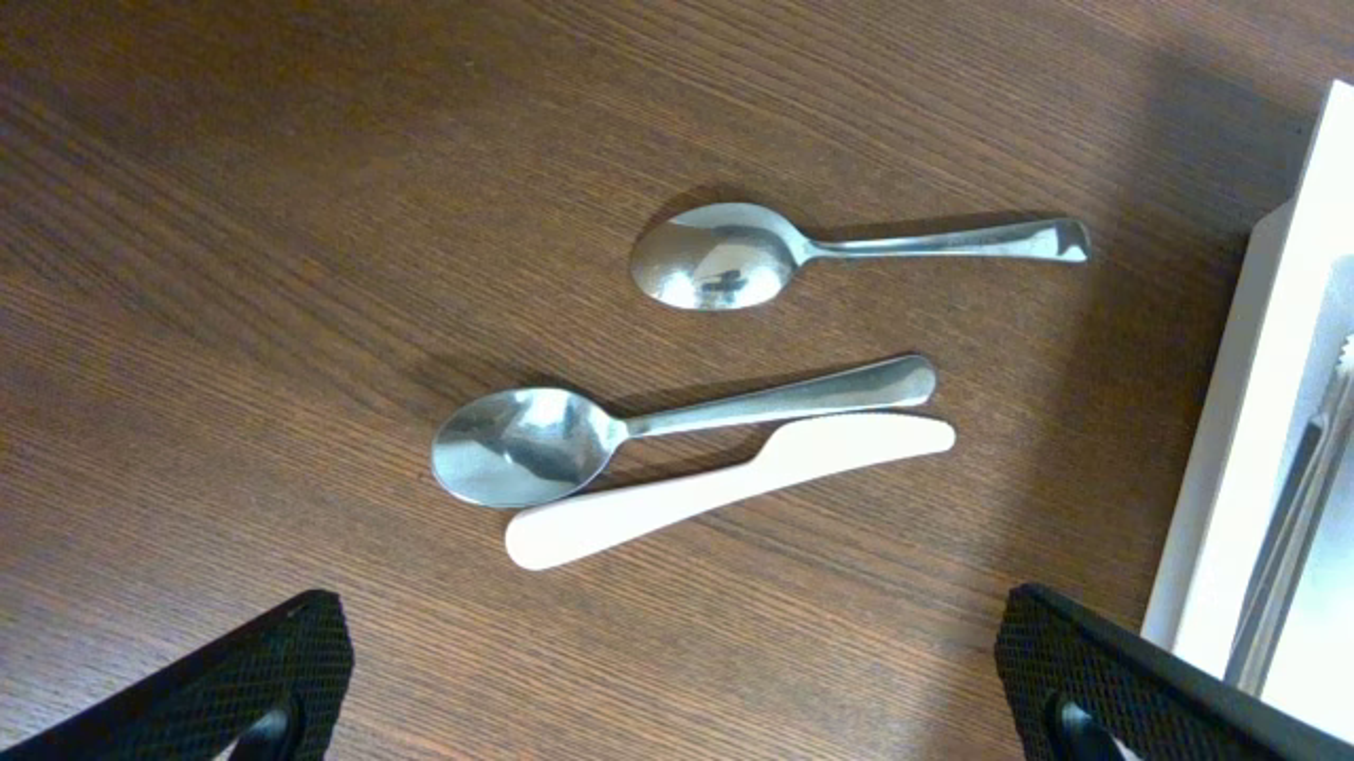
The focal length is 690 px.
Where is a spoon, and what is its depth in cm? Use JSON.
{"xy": [716, 261], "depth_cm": 26.5}
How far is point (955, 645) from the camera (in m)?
0.260
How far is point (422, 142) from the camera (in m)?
0.265
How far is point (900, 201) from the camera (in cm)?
28.2
